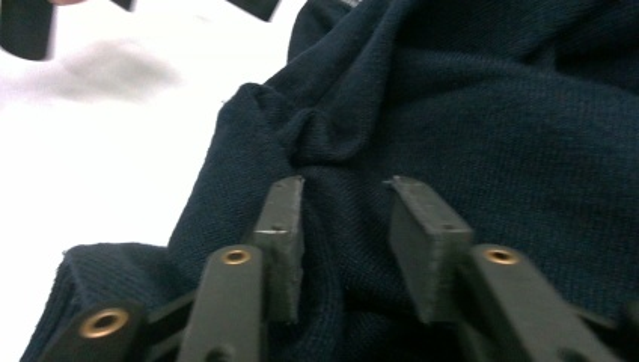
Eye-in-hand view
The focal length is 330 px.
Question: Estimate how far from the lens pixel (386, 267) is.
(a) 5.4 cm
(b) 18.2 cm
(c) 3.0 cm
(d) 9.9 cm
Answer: d

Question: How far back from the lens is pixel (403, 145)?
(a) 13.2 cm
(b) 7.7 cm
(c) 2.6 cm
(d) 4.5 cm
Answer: a

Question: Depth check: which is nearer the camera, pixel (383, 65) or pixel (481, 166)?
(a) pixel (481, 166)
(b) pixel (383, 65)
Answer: a

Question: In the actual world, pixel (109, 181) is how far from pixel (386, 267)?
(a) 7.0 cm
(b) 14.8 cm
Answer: b

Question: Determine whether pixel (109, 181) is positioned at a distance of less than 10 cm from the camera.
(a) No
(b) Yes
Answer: a

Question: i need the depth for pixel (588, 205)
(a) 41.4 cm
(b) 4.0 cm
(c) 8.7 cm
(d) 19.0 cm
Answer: c

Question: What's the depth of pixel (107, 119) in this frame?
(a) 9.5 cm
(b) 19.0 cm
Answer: b

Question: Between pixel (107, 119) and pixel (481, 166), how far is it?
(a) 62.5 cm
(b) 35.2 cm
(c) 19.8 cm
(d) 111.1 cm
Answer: c

